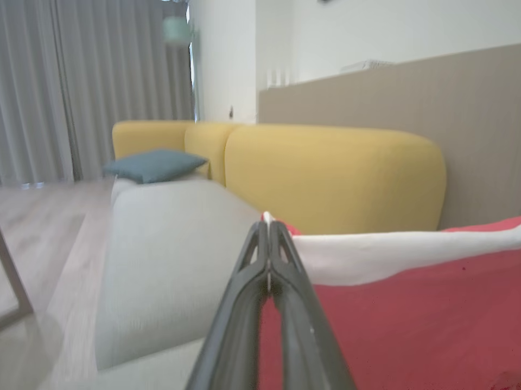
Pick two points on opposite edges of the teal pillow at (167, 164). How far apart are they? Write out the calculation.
Actual size ≈ 60.3 cm
Opposite edges: (106, 172), (206, 159)
Size in the image = √((206 - 106)² + (172 - 159)²) = 101 px
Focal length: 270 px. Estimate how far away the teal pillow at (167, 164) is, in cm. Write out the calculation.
Depth = focal length · actual size / size in the image = 270 · 60.3 / 101 = 161.2 cm
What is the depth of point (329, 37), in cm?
149.7
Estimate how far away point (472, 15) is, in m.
0.849
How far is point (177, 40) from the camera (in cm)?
274.6
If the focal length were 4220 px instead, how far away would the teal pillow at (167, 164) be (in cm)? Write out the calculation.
Depth = focal length · actual size / size in the image = 4220 · 60.3 / 101 = 2519.5 cm
